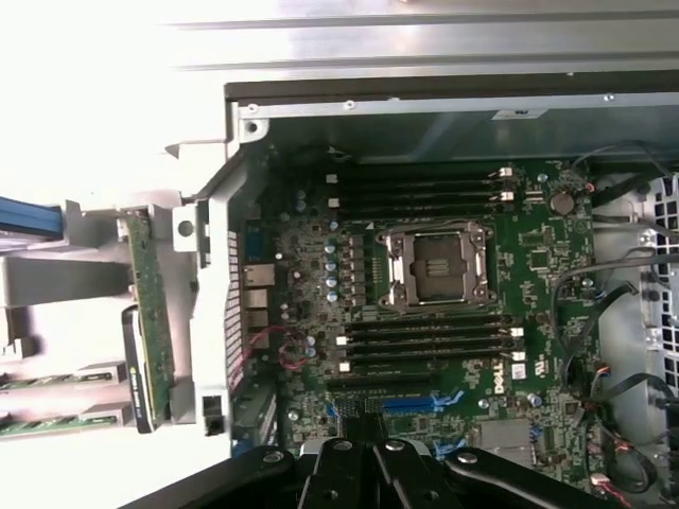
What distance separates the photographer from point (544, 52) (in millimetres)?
385

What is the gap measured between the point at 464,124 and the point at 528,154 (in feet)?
0.38

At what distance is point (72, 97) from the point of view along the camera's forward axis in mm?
379

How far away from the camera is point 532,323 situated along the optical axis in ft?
1.21

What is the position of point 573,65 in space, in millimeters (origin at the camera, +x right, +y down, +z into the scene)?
(219, -181, 385)

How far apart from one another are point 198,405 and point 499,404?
0.27m

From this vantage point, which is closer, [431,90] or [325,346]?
[431,90]

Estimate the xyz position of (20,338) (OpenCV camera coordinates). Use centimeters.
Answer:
(-27.3, 6.8, 35.5)

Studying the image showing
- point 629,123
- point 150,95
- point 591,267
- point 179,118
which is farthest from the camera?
point 150,95

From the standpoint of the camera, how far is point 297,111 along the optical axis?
0.22 metres

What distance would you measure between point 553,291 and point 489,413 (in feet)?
0.39

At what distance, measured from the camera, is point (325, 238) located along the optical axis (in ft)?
1.20

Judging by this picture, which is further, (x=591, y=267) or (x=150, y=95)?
(x=150, y=95)

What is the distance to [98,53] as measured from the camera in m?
0.38

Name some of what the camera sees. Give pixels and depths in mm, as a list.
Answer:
- CPU socket (437, 265): 364 mm
- motherboard (529, 256): 369 mm

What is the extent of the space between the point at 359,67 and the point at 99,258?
290 millimetres

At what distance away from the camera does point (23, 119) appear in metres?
0.38

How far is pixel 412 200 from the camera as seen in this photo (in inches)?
14.39
